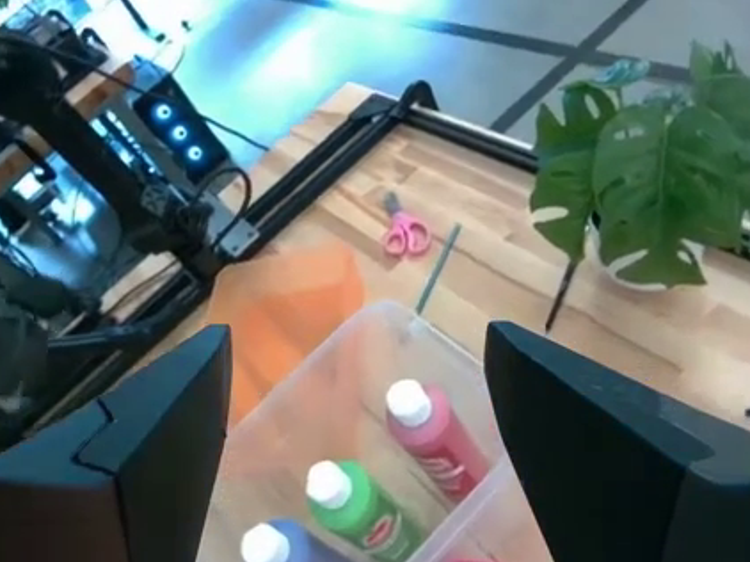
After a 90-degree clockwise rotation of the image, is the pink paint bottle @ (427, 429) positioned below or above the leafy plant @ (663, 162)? above
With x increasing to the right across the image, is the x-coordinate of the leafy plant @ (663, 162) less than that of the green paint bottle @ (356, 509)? no
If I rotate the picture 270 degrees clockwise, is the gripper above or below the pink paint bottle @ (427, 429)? below
